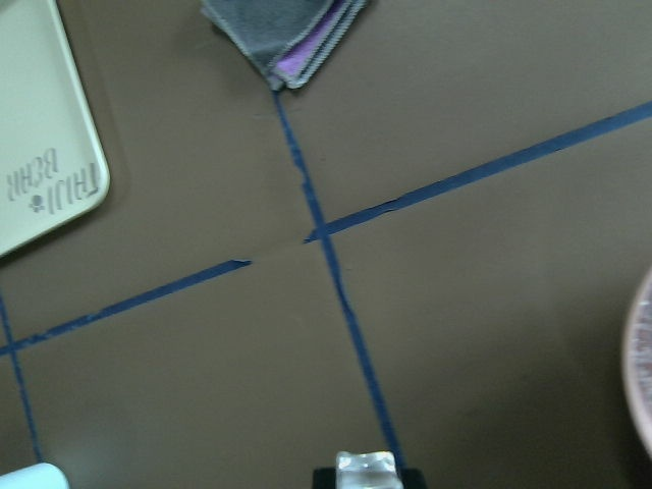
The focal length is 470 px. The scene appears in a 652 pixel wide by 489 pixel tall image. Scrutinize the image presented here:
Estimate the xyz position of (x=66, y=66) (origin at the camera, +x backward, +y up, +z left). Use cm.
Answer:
(-51.1, 19.2, 28.3)

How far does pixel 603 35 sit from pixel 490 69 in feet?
0.246

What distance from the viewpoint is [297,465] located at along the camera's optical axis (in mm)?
424

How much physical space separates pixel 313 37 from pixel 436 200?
0.171 m

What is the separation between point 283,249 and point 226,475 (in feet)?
0.748

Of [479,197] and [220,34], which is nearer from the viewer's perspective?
[479,197]

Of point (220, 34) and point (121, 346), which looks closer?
point (220, 34)

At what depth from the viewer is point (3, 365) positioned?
564 mm

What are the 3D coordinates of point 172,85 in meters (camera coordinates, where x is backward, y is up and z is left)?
(-0.462, 0.155, 0.151)

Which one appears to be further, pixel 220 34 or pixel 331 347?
pixel 220 34

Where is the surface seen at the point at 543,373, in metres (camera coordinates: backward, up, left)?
(-0.343, -0.095, -0.158)

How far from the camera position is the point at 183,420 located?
1.547ft

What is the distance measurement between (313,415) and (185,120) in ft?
0.987

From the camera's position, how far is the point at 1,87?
0.549m

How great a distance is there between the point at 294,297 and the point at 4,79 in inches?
17.31

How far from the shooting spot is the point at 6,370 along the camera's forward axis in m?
0.566

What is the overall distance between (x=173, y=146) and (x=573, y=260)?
0.366 meters

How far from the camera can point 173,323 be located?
0.472m

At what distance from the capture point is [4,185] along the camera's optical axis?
0.558 metres

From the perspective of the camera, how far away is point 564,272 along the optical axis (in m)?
0.336

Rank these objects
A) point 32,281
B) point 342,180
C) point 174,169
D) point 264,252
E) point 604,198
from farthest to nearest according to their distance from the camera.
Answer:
1. point 32,281
2. point 174,169
3. point 264,252
4. point 342,180
5. point 604,198

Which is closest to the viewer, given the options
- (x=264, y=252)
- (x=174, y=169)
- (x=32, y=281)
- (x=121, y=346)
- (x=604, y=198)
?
(x=604, y=198)

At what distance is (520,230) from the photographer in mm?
346
